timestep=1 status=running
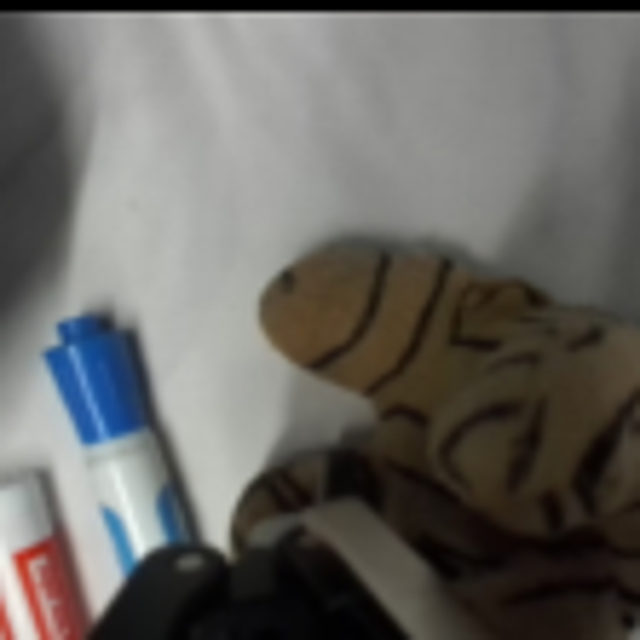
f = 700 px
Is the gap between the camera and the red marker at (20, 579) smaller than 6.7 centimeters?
No
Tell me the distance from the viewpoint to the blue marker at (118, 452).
It's 15.7 centimeters away.
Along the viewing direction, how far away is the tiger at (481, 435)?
Estimated at 10.7 centimeters.
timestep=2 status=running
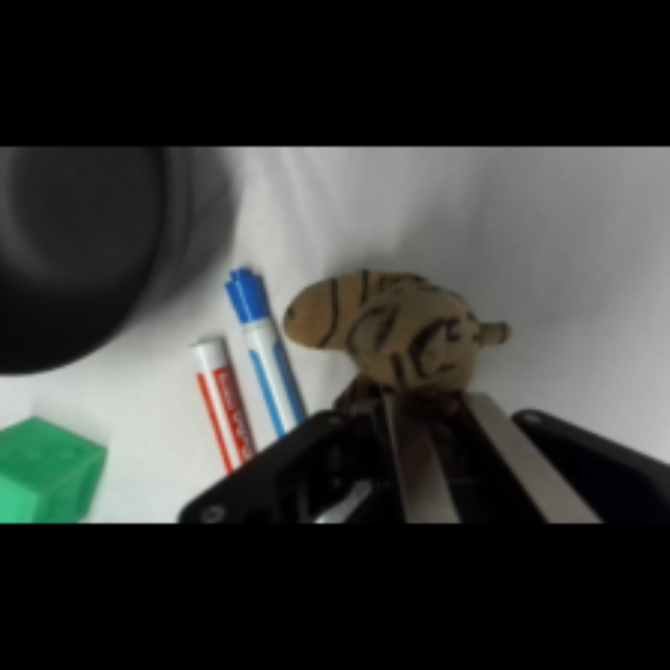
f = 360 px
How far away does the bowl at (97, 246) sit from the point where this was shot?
Maybe 20.5 centimeters.
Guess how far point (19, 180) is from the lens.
Its depth is about 20.3 centimeters.
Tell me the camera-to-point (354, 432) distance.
11.3 centimeters from the camera.
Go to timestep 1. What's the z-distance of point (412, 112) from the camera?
It's about 15.7 centimeters away.
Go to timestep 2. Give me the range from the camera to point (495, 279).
19.0 centimeters from the camera.
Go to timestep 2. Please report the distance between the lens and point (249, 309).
I'd say 19.2 centimeters.
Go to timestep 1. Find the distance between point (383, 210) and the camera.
Approximately 15.9 centimeters.
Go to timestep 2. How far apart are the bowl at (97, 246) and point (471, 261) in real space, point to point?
20.7 centimeters or so.
